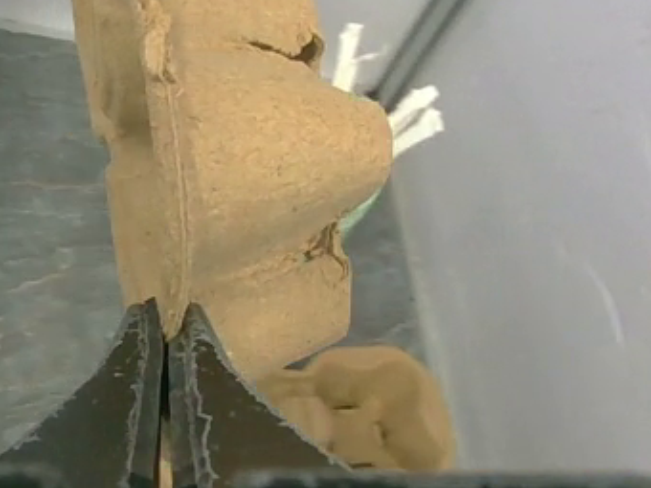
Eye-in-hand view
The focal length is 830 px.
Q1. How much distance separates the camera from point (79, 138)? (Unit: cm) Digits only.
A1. 70.3

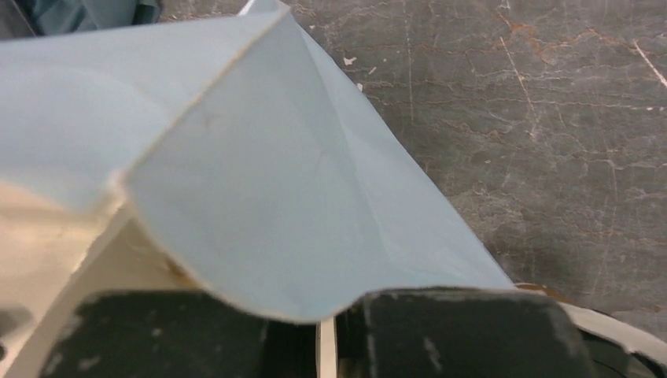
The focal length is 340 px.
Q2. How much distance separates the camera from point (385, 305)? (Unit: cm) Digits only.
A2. 3.3

